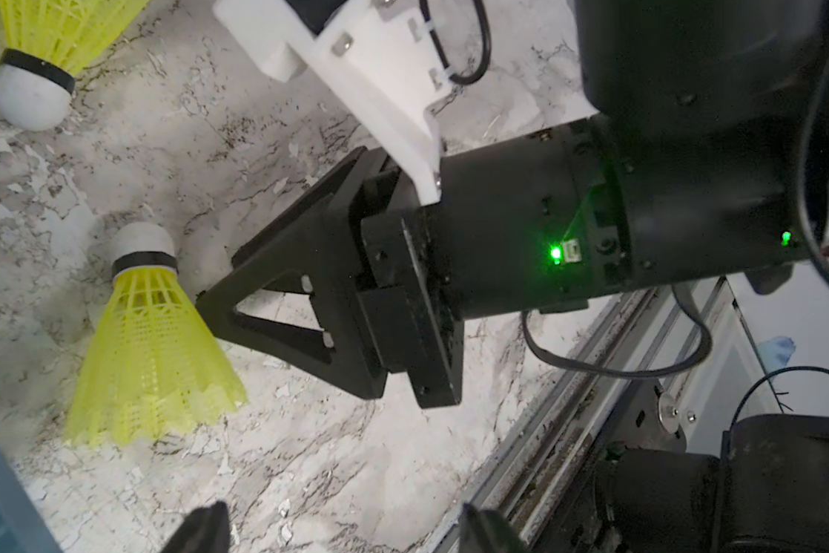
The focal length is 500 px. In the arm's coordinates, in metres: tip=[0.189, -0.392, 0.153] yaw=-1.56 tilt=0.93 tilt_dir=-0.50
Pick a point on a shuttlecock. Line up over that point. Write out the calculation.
Shuttlecock: pixel (158, 382)
Where the gripper would land: (154, 466)
Gap right in the picture ≈ -0.012 m
Gap up in the picture ≈ 0.029 m
Picture right, in the arm's axes = (cos(yaw), sin(yaw)) = (cos(-1.56), sin(-1.56)) = (0.011, -1.000)
Picture up, in the arm's axes = (-sin(yaw), cos(yaw)) = (1.000, 0.011)
Move = gap right × picture right + gap up × picture up = -0.012 × (0.011, -1.000) + 0.029 × (1.000, 0.011) = (0.029, 0.012) m
New position = tip + move = (0.189, -0.392) + (0.029, 0.012) = (0.218, -0.380) m
Distance to move = √(0.029² + 0.012²) = 0.031 m
Lined up before moving (within 0.02 m)? 0.031 ≥ 0.02, so no
